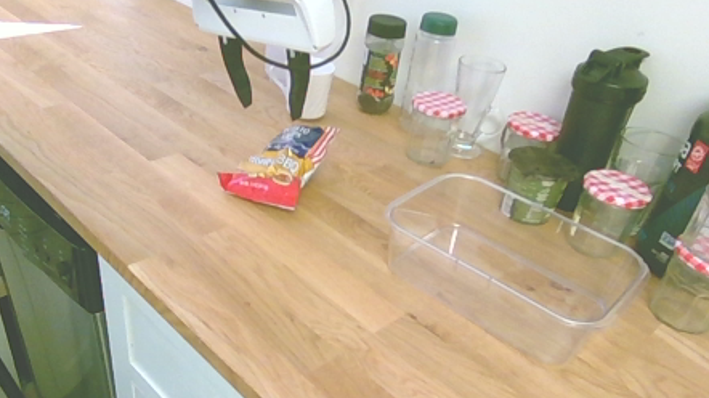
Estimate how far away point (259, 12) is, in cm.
72.1
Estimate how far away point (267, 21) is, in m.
0.721
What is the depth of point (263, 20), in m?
0.723
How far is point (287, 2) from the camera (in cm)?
69.1
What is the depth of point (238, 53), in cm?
79.7
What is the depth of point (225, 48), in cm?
79.9
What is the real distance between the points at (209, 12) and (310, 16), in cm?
16.2
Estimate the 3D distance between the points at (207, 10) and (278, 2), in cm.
11.7
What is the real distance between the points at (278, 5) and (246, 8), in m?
0.049
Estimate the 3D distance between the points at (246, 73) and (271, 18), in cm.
11.7
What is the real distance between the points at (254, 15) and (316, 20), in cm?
8.9
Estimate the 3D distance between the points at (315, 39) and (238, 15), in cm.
11.5
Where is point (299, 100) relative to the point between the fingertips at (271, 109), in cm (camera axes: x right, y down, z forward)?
3.7, -0.1, -4.4
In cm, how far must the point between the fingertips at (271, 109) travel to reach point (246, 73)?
5.9
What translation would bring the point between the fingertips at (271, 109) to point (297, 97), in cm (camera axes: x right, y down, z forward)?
3.5, -0.3, -5.0
